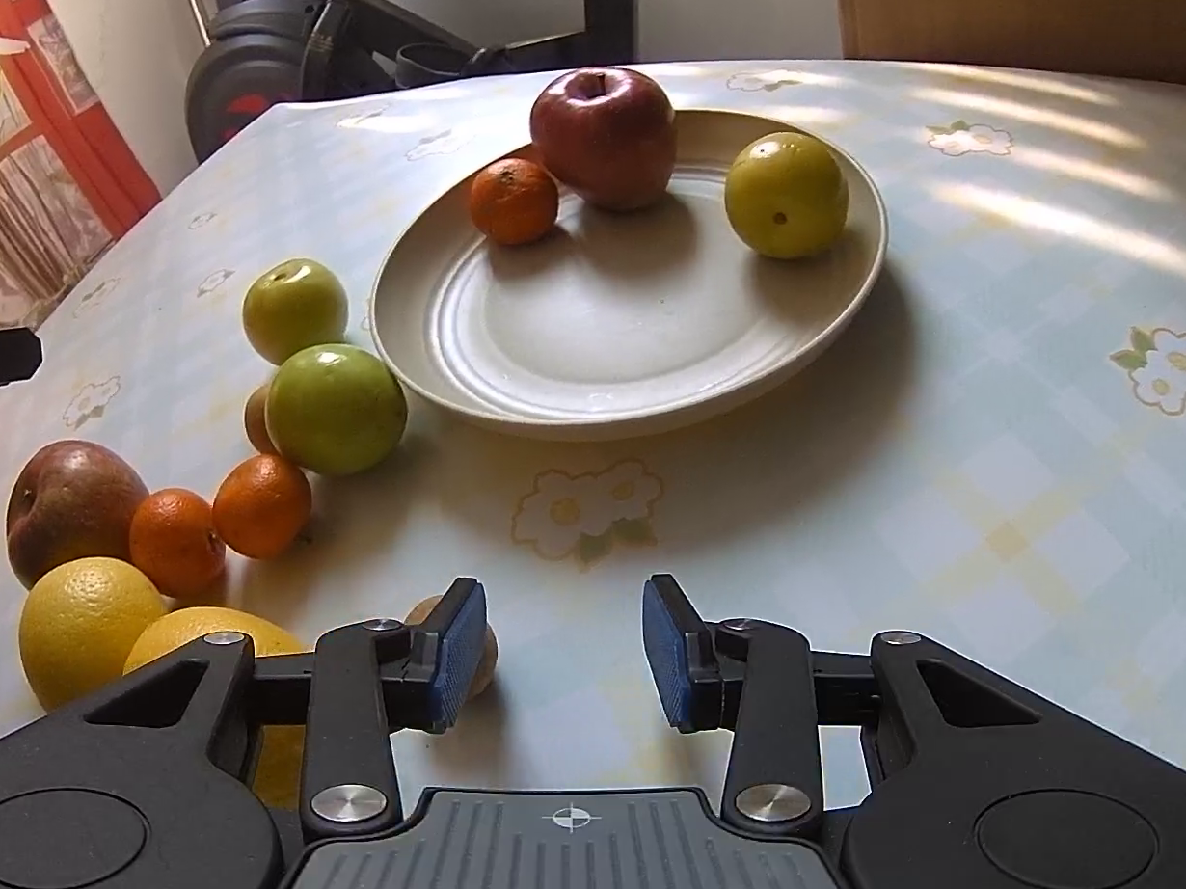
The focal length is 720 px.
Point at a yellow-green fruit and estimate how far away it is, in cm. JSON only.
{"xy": [787, 196], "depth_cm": 23.1}
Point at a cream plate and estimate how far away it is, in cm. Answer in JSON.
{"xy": [597, 348], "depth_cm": 25.5}
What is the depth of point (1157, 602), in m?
0.138
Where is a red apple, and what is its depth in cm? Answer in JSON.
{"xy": [604, 138], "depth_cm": 26.9}
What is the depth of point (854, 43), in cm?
41.4
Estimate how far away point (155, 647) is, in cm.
15.4
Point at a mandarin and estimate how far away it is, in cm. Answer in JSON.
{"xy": [515, 201], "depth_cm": 29.2}
